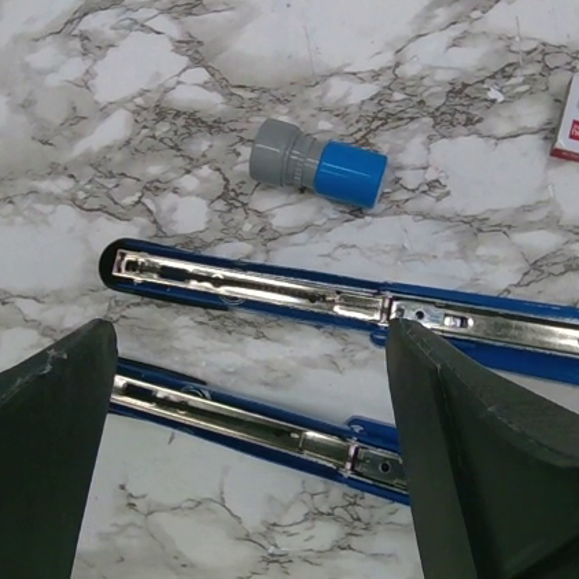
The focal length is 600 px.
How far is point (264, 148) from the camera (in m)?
0.288
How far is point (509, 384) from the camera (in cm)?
10.1
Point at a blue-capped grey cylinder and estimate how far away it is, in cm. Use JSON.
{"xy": [299, 161], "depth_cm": 28.7}
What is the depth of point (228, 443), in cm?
27.0
